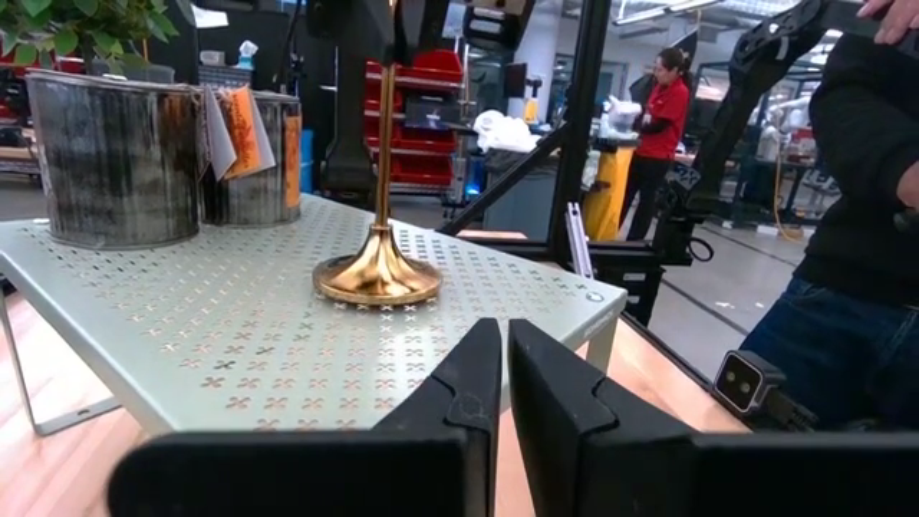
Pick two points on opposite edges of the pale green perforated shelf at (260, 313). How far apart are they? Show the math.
True size: about 27.9 cm
Edges: (46, 321), (625, 302)
Size in the image = sqrt((625 - 46)^2 + (321 - 302)^2) = 579 px
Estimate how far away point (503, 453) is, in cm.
35.6
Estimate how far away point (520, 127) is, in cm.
302.8
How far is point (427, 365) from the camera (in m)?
0.179
